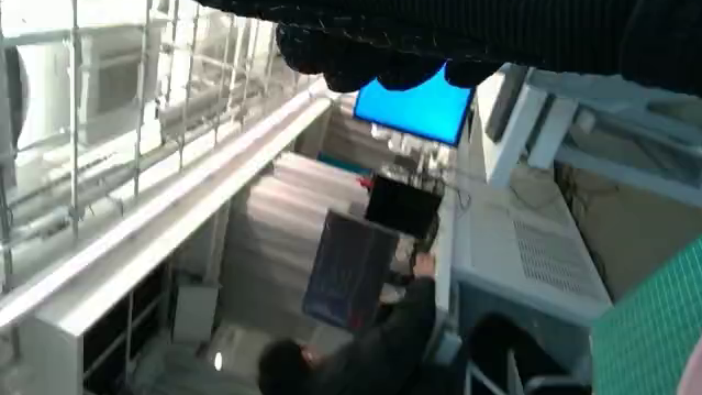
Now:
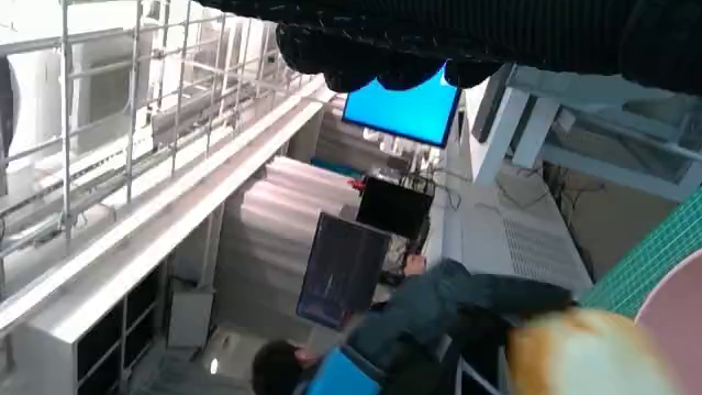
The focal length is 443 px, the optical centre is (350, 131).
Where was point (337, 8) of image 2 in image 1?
on the gripper
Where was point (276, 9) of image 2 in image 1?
on the gripper
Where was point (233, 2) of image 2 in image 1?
on the gripper
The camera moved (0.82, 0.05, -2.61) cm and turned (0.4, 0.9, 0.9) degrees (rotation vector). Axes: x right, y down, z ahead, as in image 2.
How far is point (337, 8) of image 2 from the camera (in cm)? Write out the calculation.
Same point in image 1: it moves with the camera, so can't triangulate
Depth ≈ 6.9 cm
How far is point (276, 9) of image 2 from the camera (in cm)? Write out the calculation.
Same point in image 1: it moves with the camera, so can't triangulate
Depth ≈ 7.4 cm
